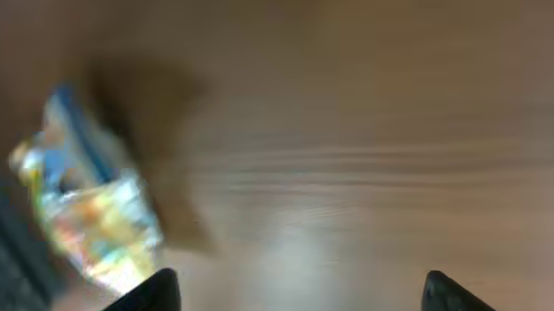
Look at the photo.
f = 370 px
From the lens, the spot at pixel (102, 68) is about 35.9 cm away.
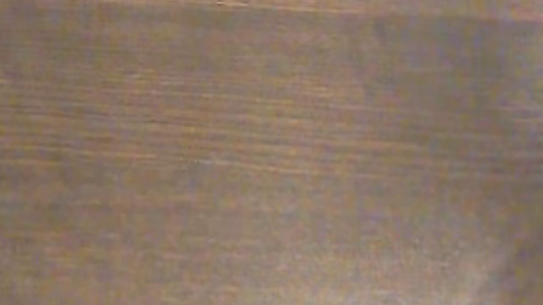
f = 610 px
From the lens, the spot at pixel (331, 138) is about 40.1 cm away.
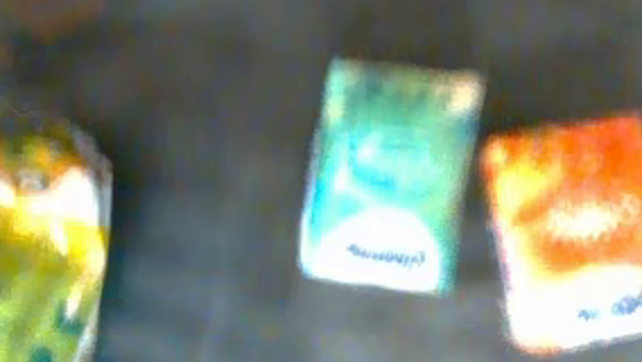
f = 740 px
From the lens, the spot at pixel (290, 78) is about 28.0 cm away.
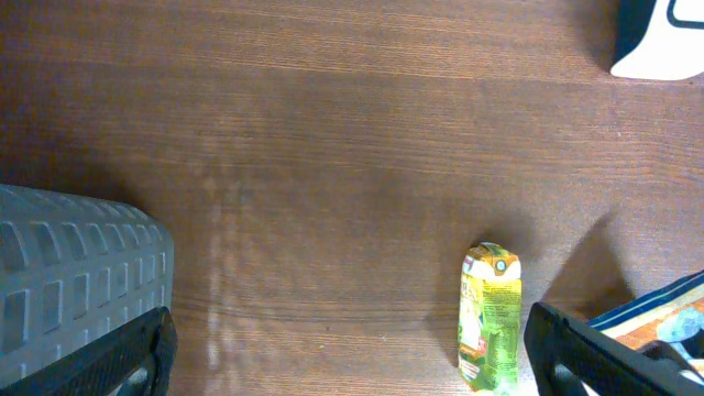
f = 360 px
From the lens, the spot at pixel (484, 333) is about 33.5 cm away.
